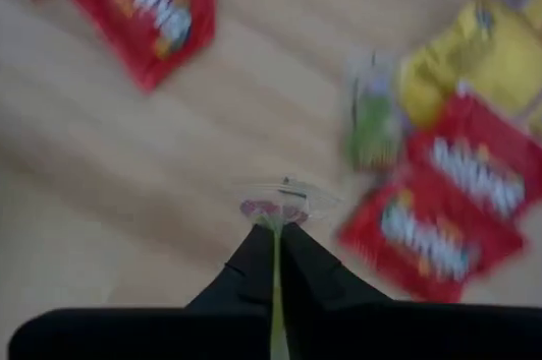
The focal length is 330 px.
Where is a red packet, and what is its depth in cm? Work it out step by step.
Location: (431, 242)
Edges: (371, 196), (479, 275)
Span in pixels = sqrt((479 - 371)^2 + (275 - 196)^2) = 134 px
Real span ≈ 7.7 cm
Depth = focal length * real span / span in pixels = 330 * 7.7 / 134 = 19.0 cm
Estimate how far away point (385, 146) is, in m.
0.195
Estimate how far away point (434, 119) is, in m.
0.187
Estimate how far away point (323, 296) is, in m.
0.060
